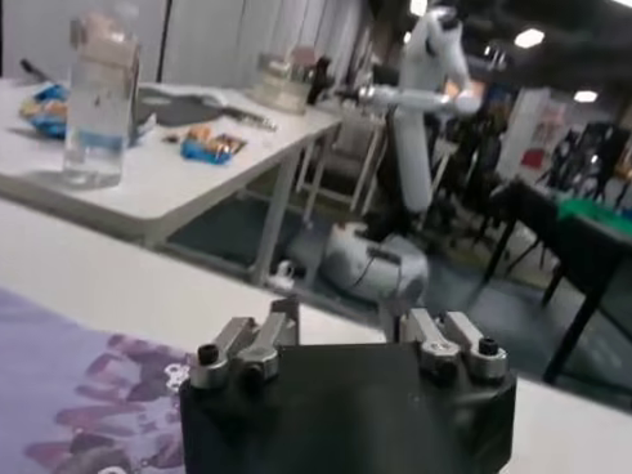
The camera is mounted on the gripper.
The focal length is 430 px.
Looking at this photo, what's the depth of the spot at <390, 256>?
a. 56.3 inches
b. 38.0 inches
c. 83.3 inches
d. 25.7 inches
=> c. 83.3 inches
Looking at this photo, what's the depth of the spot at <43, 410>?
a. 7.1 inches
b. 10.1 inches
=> b. 10.1 inches
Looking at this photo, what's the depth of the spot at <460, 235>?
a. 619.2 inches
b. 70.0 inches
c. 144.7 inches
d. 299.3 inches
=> c. 144.7 inches
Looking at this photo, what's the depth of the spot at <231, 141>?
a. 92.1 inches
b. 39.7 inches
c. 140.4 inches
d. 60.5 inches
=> b. 39.7 inches
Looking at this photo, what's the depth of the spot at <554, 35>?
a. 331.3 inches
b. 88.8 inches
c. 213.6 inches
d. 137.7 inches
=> c. 213.6 inches
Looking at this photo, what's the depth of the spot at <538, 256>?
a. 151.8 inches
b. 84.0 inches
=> a. 151.8 inches
